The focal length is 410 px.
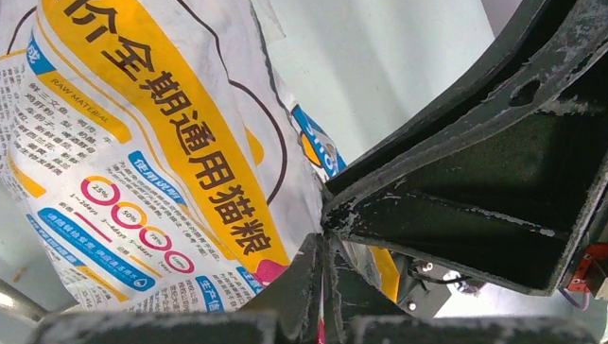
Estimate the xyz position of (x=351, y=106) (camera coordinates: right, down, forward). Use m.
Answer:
(0.057, -0.077, 0.485)

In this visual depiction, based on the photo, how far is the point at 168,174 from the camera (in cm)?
18.5

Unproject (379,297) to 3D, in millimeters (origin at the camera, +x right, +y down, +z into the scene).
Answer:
(16, 27, 85)

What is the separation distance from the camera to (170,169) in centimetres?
18.2

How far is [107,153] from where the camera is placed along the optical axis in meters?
0.19

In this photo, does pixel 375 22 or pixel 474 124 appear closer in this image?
pixel 474 124

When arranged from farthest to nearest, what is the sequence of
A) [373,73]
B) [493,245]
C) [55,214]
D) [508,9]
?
1. [508,9]
2. [373,73]
3. [55,214]
4. [493,245]

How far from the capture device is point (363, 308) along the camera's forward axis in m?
0.08

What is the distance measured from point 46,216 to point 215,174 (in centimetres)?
10.3

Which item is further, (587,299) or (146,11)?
(587,299)

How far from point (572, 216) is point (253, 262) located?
14.0 centimetres

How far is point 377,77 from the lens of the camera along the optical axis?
0.51 metres

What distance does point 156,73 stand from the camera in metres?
0.16

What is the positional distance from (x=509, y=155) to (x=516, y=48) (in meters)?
0.03

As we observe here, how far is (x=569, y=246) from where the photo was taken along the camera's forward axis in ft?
0.38

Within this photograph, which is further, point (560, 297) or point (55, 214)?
point (560, 297)

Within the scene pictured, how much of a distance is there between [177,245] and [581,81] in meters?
0.19

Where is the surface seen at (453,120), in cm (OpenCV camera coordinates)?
(4.8, -1.7, 12.9)

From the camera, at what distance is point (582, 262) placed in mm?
120

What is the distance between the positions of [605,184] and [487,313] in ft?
1.84

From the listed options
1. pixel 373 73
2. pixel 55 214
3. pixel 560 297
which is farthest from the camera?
pixel 560 297

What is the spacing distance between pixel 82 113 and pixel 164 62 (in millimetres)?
50

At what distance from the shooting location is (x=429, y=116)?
141 mm
